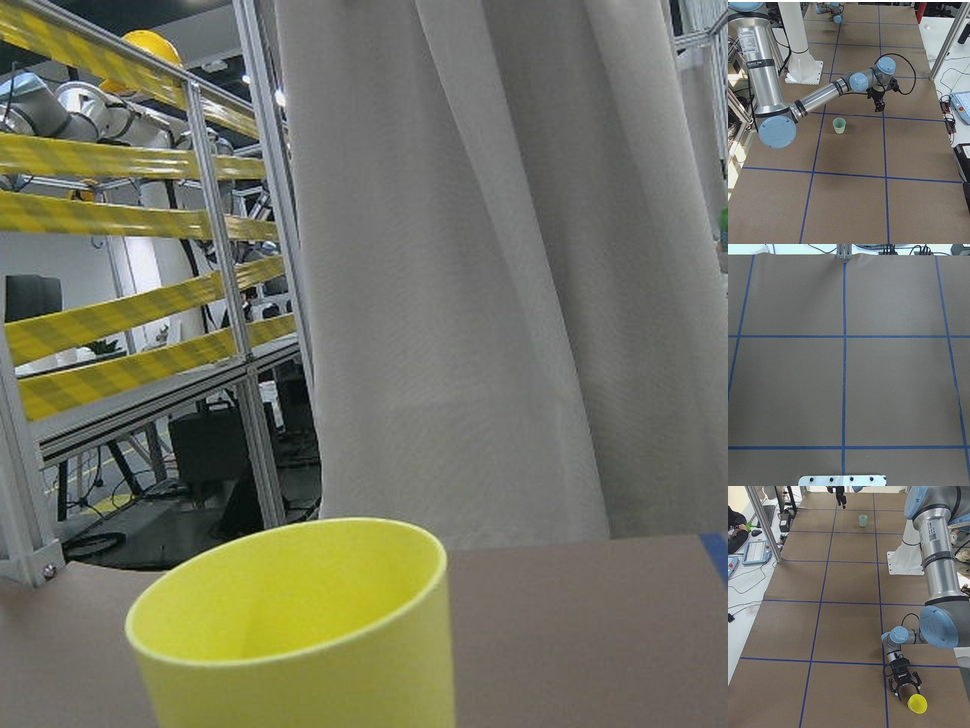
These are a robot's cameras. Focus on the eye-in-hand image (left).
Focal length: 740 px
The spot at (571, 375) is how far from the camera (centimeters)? Its depth is about 59.4 centimeters.
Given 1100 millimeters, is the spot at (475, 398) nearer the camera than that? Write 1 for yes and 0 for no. 1
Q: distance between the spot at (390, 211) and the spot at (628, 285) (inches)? approx 8.1 inches
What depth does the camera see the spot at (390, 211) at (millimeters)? About 626 millimeters.
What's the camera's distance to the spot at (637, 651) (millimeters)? The depth is 315 millimeters.
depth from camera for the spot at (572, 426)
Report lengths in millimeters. About 595 millimeters.
